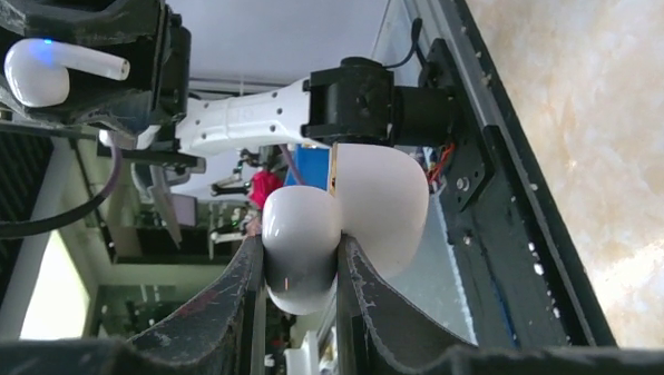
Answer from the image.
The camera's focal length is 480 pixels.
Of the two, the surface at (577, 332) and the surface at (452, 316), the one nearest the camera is the surface at (577, 332).
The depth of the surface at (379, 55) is 78.8 centimetres.
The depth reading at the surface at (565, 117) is 34.4 centimetres.
